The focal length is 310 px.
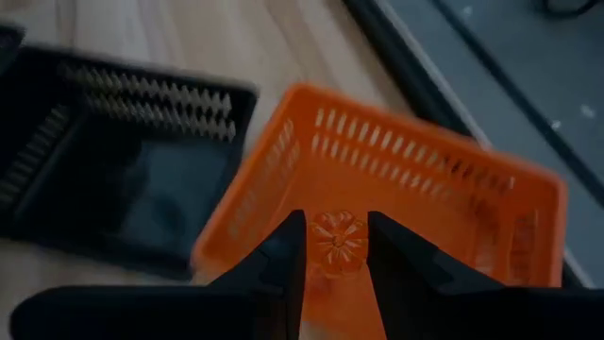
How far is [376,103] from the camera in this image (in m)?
0.248

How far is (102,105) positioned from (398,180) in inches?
8.63

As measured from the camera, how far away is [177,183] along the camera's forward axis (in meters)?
0.212

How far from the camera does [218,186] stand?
193 mm

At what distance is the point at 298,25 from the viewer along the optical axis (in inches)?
11.20

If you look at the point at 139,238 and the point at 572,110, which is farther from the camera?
the point at 572,110

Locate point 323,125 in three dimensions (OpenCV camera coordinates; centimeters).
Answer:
(1.1, -3.0, 19.4)

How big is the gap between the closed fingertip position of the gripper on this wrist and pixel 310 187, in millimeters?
101

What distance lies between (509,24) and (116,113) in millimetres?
1512

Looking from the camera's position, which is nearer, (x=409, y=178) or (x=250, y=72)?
(x=409, y=178)

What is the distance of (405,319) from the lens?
0.236ft

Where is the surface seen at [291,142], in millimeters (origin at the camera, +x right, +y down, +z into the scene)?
(-9, -19, 189)

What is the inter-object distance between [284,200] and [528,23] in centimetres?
153.5

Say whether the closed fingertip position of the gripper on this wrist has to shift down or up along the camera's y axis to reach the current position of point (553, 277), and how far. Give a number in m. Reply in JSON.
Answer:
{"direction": "down", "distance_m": 0.029}

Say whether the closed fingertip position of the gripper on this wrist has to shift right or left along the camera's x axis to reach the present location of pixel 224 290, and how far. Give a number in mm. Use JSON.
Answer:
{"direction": "left", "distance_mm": 20}

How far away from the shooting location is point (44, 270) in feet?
0.615

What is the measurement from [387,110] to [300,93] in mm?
98

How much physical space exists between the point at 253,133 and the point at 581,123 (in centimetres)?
127.6

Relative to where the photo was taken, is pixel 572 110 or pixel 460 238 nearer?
pixel 460 238

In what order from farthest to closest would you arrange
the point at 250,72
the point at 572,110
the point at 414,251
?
the point at 572,110
the point at 250,72
the point at 414,251

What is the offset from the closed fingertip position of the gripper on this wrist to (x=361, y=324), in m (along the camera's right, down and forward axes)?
(0.021, 0.066, 0.061)

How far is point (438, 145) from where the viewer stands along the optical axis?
17.1cm

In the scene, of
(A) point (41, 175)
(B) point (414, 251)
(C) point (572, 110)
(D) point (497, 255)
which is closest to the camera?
(B) point (414, 251)

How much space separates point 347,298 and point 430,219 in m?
0.077

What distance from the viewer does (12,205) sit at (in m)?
0.195

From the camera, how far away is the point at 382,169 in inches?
8.05

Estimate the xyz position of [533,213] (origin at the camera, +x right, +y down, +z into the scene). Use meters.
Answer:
(0.123, 0.022, 0.163)
